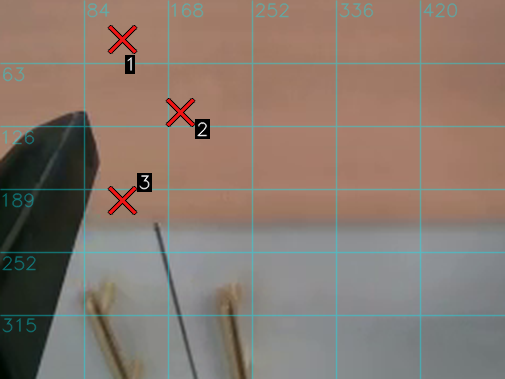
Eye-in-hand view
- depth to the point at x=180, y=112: 16 in.
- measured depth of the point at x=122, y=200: 15 in.
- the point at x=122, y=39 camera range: 19 in.
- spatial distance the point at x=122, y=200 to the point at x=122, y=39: 6 in.
